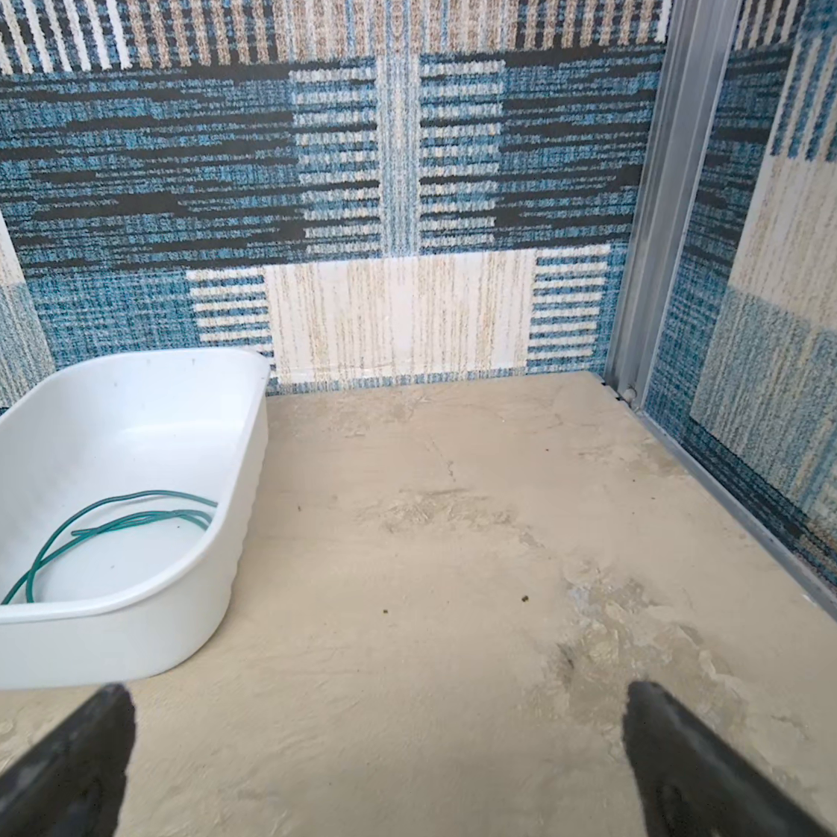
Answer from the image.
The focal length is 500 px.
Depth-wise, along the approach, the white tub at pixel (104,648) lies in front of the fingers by ninety-two millimetres.
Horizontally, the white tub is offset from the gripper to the left.
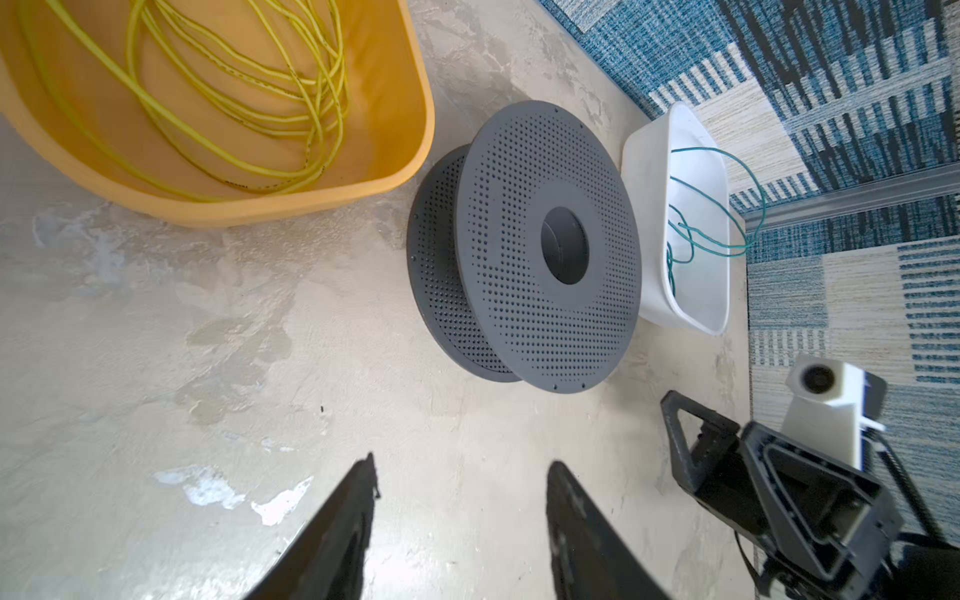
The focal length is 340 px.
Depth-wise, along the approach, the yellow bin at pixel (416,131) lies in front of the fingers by one hundred fifty-three millimetres.
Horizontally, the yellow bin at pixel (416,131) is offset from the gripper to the left.
